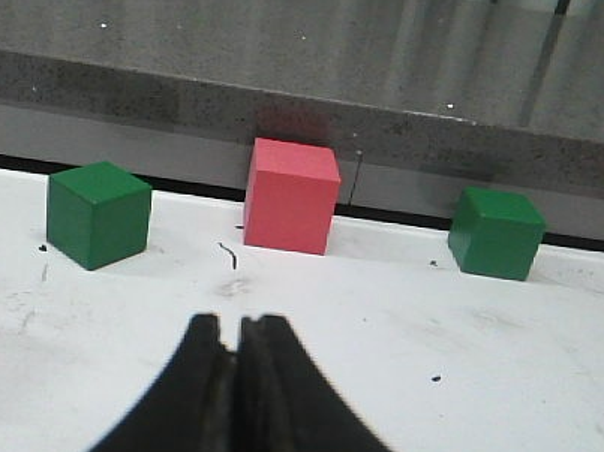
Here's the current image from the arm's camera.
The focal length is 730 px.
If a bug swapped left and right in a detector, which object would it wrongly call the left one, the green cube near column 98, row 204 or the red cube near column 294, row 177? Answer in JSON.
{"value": "the red cube"}
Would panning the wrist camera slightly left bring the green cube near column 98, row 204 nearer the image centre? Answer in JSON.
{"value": "yes"}
